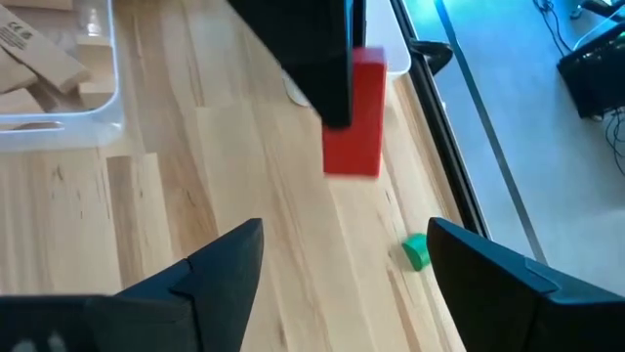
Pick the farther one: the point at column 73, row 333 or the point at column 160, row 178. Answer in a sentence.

Given the point at column 73, row 333 and the point at column 160, row 178, the farther one from the lens is the point at column 160, row 178.

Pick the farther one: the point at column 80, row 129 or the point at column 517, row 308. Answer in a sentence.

Given the point at column 80, row 129 and the point at column 517, row 308, the farther one from the lens is the point at column 80, row 129.

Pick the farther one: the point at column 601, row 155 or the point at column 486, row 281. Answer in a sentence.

Given the point at column 601, row 155 and the point at column 486, row 281, the farther one from the lens is the point at column 601, row 155.

